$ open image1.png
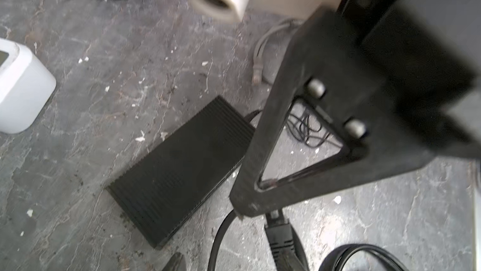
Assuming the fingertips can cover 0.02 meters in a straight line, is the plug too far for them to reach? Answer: Yes.
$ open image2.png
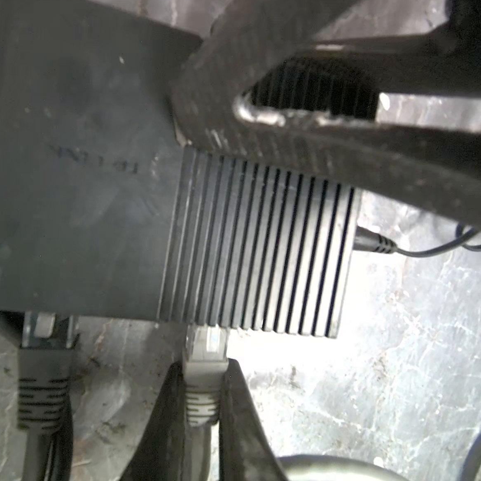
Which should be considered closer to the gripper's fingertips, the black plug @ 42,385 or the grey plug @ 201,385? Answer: The grey plug.
